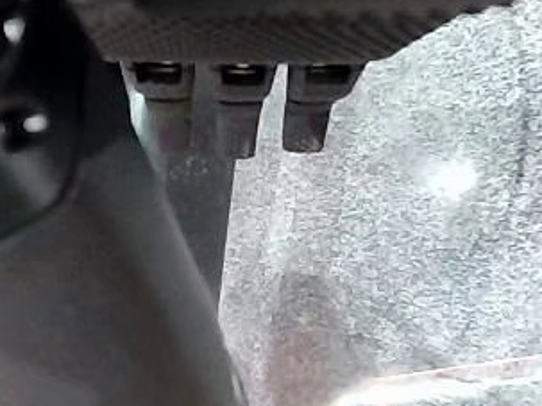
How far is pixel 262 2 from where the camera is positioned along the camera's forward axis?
2.44 inches

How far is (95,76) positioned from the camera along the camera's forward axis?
72 mm

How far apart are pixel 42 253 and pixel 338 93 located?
86 mm

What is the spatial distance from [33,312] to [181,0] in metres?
0.047

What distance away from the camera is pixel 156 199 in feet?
0.294

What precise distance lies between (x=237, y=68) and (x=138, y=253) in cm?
5.5

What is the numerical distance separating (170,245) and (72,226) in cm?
2.4

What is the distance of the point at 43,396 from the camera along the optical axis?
8.3 cm

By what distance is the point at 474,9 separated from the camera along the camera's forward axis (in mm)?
69

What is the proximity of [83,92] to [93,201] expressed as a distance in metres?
0.015

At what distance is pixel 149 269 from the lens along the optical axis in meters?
0.088

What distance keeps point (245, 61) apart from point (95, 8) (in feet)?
0.112

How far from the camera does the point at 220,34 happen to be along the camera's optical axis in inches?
3.23

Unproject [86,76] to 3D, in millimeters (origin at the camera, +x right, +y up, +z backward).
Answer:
(-25, 17, -70)

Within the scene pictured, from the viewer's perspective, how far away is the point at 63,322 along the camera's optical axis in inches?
3.04

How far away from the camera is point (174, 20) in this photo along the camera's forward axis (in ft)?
0.238

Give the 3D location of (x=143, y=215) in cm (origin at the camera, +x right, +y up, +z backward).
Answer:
(-2.1, -0.2, -8.6)

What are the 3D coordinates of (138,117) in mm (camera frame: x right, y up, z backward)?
(-31, 20, -120)
